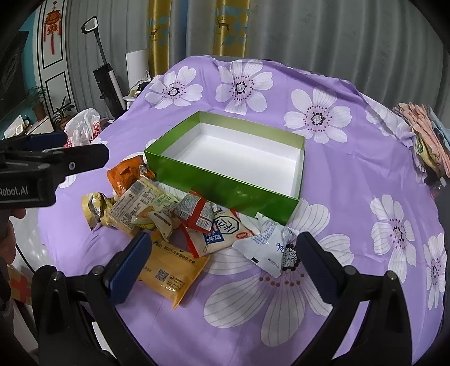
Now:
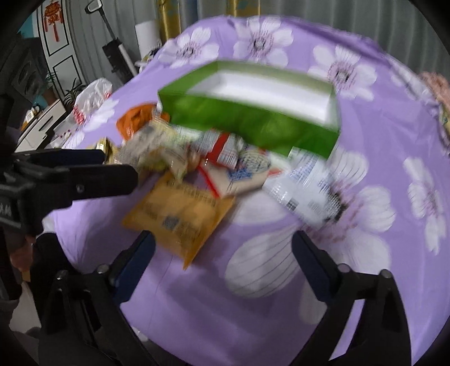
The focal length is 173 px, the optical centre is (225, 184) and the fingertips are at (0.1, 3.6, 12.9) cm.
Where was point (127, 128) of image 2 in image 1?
[118, 182]
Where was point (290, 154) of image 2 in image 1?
[256, 215]
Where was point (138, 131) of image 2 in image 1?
[128, 188]
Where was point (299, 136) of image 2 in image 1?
[266, 200]
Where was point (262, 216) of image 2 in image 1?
[232, 268]
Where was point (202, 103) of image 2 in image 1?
[183, 167]
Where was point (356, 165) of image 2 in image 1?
[318, 216]
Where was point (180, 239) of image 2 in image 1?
[169, 287]
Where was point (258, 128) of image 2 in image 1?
[231, 191]
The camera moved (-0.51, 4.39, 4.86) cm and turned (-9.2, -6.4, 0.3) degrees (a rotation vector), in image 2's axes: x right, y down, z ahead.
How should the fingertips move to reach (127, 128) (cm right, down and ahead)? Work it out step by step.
Same point in image 1: (118, 182)
Lens distortion: too large to triangulate
Estimated depth ≈ 24.7 cm
Right of the camera ≈ -16.6 cm
Down from the camera ≈ -9.4 cm
From the fingertips = (right, down, depth) - fingertips = (-16.6, -9.4, 24.7) - (0.1, 3.6, 12.9) = (-16.7, -13.0, 11.8) cm
Would closing now pinch that exact spot? no
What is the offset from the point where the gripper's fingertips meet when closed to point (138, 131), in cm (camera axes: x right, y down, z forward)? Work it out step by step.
Same point in image 1: (128, 188)
Lens distortion: too large to triangulate
Estimated depth ≈ 22.9 cm
Right of the camera ≈ -13.2 cm
Down from the camera ≈ -8.0 cm
From the fingertips = (right, down, depth) - fingertips = (-13.2, -8.0, 22.9) - (0.1, 3.6, 12.9) = (-13.3, -11.6, 10.0) cm
Would closing now pinch that exact spot? no
